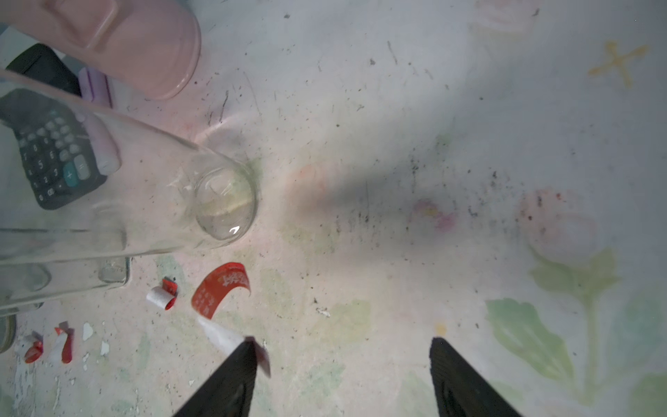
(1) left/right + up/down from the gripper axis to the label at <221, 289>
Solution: The in-plane displacement from the gripper axis to the label at <221, 289> amounts to 106 mm left and 62 mm down.
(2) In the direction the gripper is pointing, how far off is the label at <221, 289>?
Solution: The gripper's remaining advance to be level with the label at <221, 289> is 99 mm.
